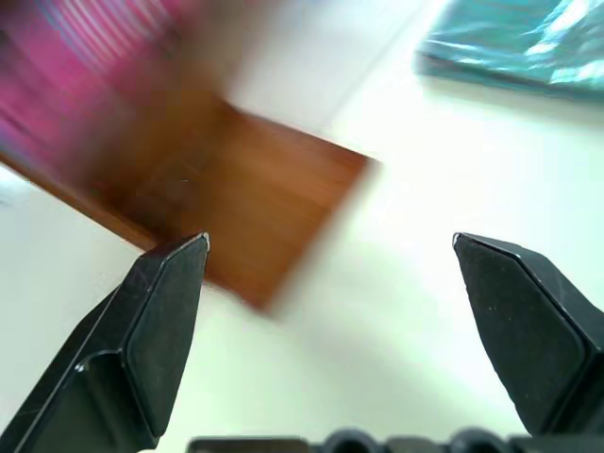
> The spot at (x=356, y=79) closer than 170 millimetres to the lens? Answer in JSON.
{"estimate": false}
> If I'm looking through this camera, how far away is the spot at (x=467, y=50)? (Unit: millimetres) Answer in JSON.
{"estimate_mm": 307}
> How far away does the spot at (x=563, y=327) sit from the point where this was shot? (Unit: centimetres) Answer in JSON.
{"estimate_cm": 6.3}
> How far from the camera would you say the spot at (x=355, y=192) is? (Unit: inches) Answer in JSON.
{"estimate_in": 11.6}
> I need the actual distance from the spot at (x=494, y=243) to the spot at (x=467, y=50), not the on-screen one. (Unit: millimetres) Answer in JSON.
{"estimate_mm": 281}
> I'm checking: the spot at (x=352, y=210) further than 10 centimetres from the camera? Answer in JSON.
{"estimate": true}
